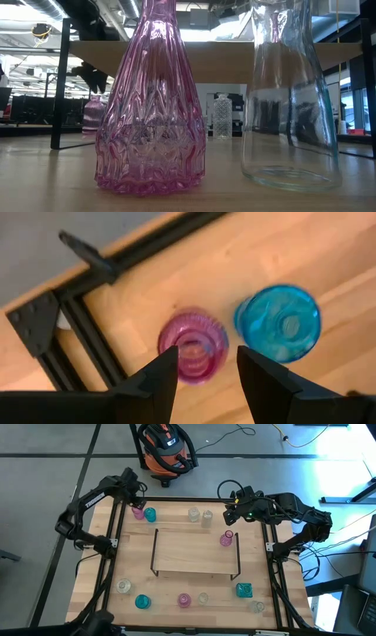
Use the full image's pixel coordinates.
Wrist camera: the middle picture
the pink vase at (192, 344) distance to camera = 5.3 inches
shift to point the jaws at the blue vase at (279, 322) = Right by 2.4 inches / up by 0.1 inches
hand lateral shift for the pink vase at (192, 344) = Left by 0.3 inches
